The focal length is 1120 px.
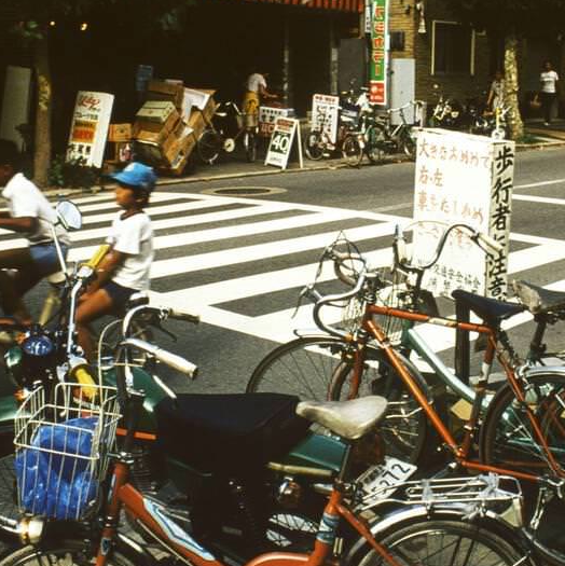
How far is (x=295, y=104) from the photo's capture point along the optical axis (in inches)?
1134

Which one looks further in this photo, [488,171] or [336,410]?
[488,171]

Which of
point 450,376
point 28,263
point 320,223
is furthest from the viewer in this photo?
point 320,223

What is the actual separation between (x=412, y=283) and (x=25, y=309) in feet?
8.24

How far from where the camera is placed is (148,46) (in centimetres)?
2373

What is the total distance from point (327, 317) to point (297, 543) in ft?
8.28

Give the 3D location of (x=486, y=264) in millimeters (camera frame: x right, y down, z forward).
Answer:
(1145, -103, 6169)

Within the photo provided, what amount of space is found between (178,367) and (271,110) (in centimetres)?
1877

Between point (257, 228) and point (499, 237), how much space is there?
789 cm

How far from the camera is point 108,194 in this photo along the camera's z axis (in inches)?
719

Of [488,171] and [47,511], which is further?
[488,171]

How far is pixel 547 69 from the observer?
31.8 metres

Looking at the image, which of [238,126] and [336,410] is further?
[238,126]

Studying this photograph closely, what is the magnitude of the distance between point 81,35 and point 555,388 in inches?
684

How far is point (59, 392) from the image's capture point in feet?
15.1

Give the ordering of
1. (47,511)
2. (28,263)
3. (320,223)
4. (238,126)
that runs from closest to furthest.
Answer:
(47,511) → (28,263) → (320,223) → (238,126)

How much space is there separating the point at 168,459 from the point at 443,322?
1.83 metres

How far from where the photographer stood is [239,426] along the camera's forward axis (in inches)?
147

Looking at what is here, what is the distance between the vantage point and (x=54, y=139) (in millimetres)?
22864

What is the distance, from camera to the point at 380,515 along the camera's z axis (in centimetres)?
377

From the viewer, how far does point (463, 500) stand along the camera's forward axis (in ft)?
11.9

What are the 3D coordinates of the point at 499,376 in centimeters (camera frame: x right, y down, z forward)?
(152, 65, 770)

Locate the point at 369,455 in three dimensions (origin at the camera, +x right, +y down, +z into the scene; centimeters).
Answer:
(32, 63, 408)
